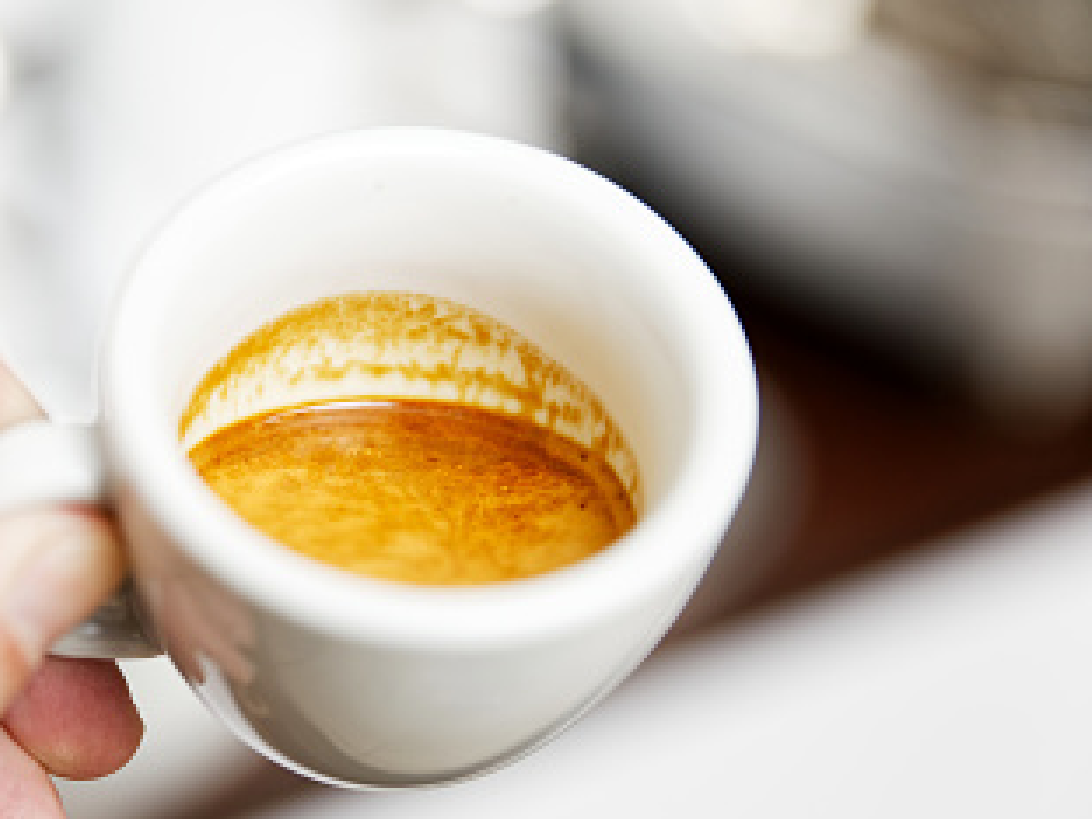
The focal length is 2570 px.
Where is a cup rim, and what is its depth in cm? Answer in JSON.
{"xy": [404, 603], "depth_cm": 23.4}
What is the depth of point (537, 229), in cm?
26.6
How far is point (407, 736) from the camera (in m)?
0.248
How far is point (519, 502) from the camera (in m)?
0.282
